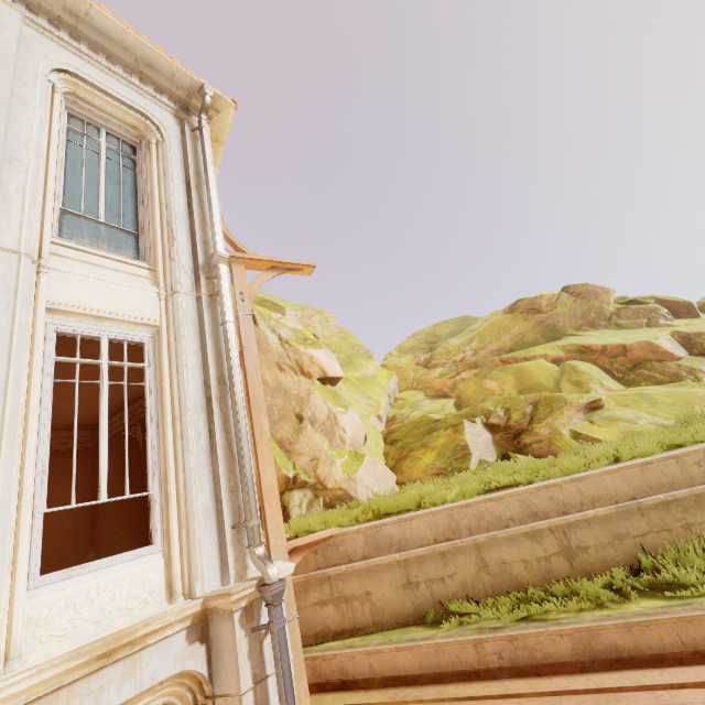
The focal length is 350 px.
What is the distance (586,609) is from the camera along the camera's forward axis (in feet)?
15.8

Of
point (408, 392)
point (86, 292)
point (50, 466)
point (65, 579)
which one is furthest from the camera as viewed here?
point (408, 392)

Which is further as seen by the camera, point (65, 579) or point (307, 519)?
point (307, 519)

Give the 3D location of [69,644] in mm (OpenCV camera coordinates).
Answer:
(-2505, 2593, 3125)

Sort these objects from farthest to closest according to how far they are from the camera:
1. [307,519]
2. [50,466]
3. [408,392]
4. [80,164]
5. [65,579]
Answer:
1. [408,392]
2. [50,466]
3. [307,519]
4. [80,164]
5. [65,579]

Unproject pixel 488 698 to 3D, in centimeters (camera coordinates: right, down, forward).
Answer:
(167, 424, 432)

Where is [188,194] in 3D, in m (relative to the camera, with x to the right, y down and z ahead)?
(-2.77, -2.67, 5.96)

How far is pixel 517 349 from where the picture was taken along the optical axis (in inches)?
671

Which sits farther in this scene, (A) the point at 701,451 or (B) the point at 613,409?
(B) the point at 613,409

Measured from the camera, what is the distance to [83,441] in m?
9.97

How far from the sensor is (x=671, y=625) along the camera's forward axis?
166 inches

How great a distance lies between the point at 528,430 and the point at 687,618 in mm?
5871

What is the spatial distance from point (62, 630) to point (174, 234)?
16.1 feet

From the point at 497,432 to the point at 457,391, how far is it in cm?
598

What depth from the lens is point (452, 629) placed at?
5.25 meters

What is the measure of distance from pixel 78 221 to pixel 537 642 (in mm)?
8382

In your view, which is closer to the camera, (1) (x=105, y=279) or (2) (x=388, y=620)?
(1) (x=105, y=279)

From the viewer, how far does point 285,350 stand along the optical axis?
11.3 metres

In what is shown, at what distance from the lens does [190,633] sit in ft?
12.0

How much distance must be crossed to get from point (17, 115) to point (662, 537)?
35.3 ft

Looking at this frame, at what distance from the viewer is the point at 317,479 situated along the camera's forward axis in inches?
355

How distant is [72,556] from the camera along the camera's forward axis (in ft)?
29.4

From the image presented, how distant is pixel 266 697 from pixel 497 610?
3318mm
